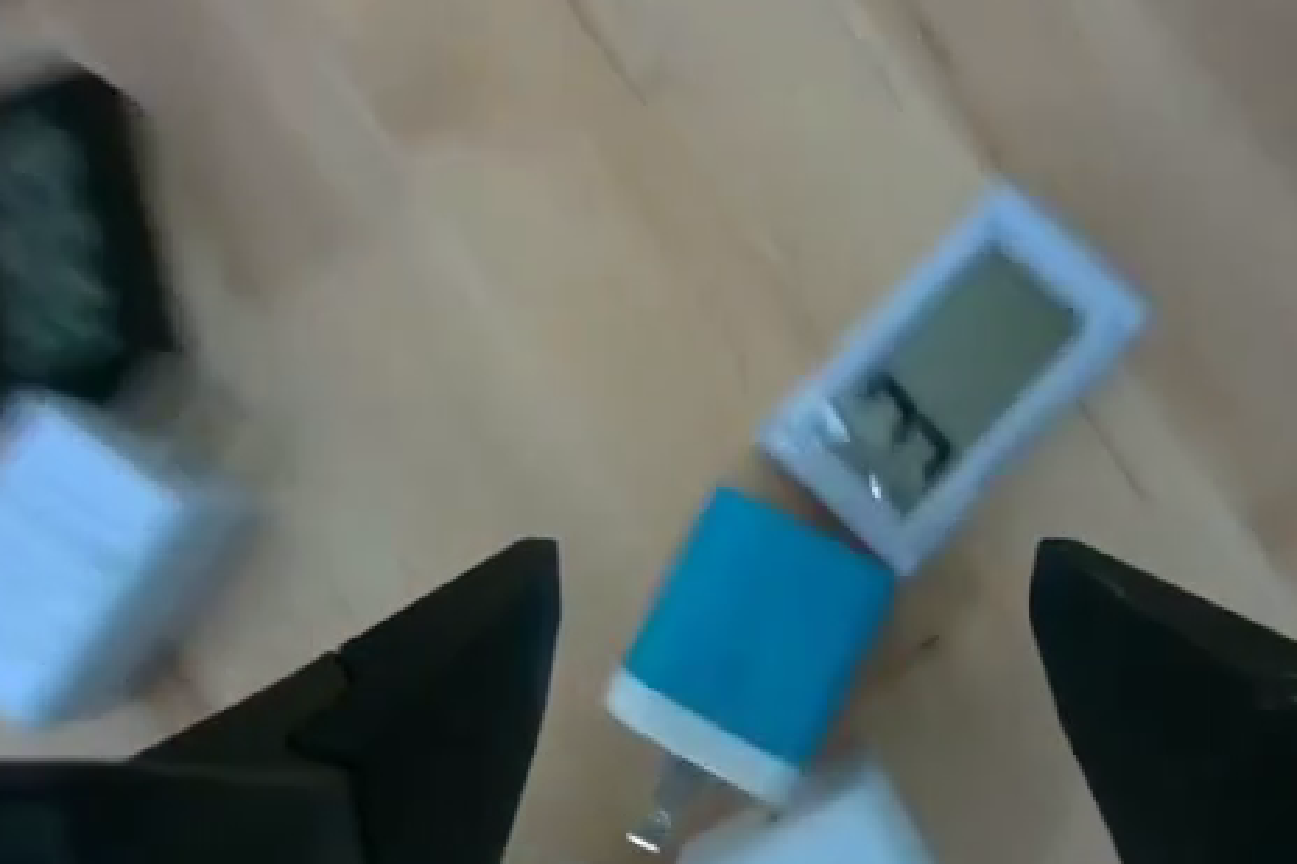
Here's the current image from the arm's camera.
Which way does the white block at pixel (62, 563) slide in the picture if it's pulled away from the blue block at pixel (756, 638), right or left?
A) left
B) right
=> A
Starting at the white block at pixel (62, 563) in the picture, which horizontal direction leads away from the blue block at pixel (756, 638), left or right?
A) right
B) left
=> B
